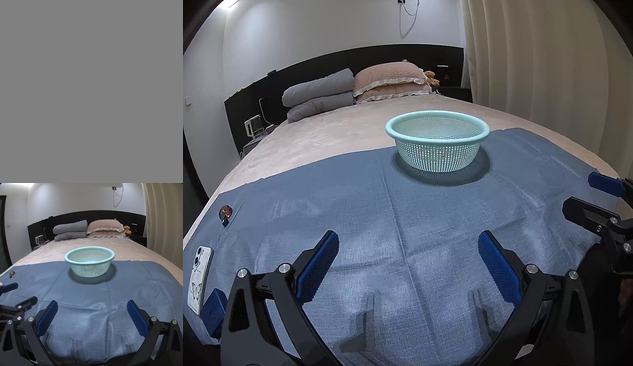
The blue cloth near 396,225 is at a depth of 21.3 cm.
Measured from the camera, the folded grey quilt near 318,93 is 111.0 cm away.
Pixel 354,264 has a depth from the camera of 16.8 cm.
